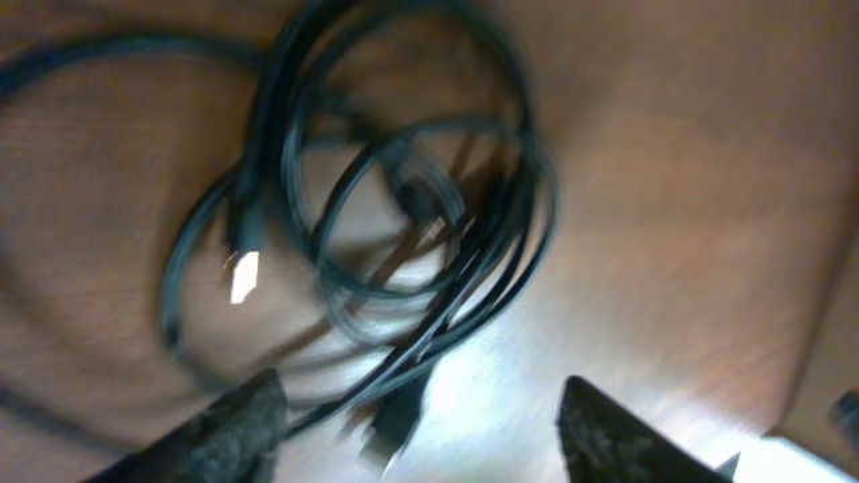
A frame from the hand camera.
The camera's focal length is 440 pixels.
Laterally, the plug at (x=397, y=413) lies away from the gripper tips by 1.5cm left.
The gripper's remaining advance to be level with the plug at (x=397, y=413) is 7.7cm.
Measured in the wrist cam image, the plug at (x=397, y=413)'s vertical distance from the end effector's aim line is 9.0cm down.
